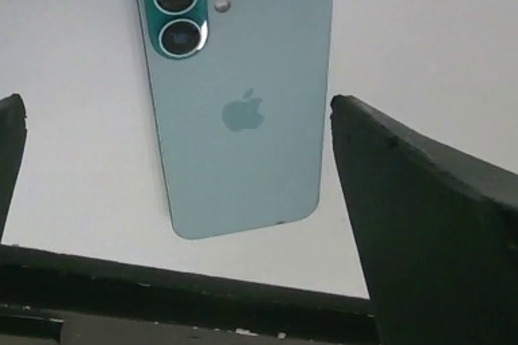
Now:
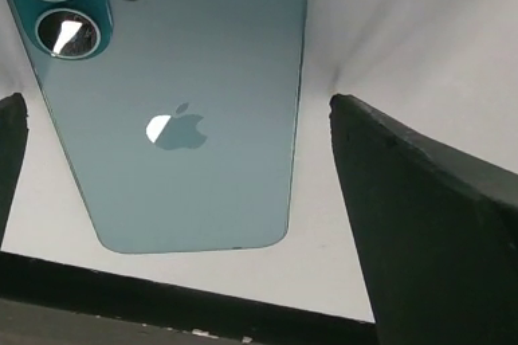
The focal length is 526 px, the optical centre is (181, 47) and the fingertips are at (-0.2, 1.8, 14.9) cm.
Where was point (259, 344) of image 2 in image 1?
[292, 339]
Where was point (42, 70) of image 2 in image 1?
[155, 69]
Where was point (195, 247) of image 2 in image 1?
[247, 228]
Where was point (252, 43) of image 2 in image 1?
[298, 41]
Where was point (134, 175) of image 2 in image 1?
[209, 157]
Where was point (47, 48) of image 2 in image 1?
[165, 50]
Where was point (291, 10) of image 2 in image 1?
[323, 17]
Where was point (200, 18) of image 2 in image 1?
[266, 23]
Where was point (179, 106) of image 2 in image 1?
[247, 91]
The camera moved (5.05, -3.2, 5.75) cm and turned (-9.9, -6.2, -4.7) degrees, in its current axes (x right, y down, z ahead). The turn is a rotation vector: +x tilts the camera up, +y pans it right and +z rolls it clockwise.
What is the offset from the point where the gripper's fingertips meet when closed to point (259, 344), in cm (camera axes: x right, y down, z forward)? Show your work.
Match in image 1: (292, 339)
Lens distortion: small
With the camera's turn undone = (292, 339) rotated by (9.9, 6.2, 4.7) degrees = (322, 245)
Shift in y = 245 - 344 = -99 px
Pixels from centre = 245 - 47 = 198 px
Depth = (focal length · move down - pixels from centre · move ahead) / shift = (526 · (-3.2) - 198 · 5.75) / (-99) = (-1683.2 - 1138.5) / (-99) = -2821.7 / (-99) = 28.5 cm
Right of the camera ≈ 4.3 cm
Down from the camera ≈ 16.3 cm
From the fingertips = (right, down, depth) - fingertips = (4.3, 16.3, 28.5) - (-0.2, 1.8, 14.9) = (4.5, 14.5, 13.6) cm
Between the fingers? no
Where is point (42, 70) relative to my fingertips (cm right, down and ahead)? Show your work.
Match in image 1: (155, 69)
Lens distortion: small
With the camera's turn undone = (155, 69) rotated by (9.9, 6.2, 4.7) degrees = (214, -22)
Shift in x = 214 - 42 = 172 px
Pixels from centre = 214 - 181 = 33 px
Depth = (focal length · move right - pixels from centre · move ahead) / shift = (526 · 5.05 - 33 · 5.75) / 172 = (2656.3 - 189.75) / 172 = 2466.55 / 172 = 14.3 cm
Right of the camera = (x - centre x) · depth / focal length = (42 - 181) · 14.3 / 526 = -3.8 cm
Down from the camera = (y - centre y) · depth / focal length = (70 - 47) · 14.3 / 526 = 0.6 cm
From the fingertips = (right, down, depth) - fingertips = (-3.8, 0.6, 14.3) - (-0.2, 1.8, 14.9) = (-3.6, -1.2, -0.6) cm
Between the fingers? maybe
